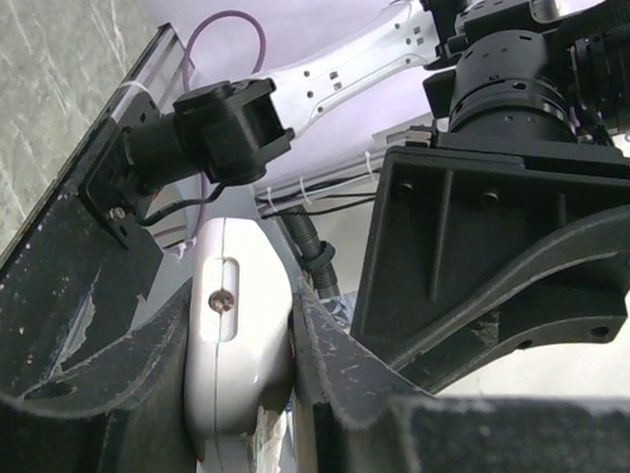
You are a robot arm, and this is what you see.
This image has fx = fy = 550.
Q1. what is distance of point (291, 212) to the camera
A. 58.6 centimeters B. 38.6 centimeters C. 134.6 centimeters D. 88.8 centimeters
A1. D

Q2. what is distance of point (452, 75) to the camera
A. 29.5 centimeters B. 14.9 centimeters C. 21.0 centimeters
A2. A

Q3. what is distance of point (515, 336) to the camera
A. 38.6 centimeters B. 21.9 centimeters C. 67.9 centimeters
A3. B

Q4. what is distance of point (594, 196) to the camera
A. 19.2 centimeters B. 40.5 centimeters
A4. A

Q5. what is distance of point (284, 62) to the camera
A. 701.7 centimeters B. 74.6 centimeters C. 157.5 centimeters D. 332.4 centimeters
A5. B

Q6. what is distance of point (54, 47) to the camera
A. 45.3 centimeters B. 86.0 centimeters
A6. A

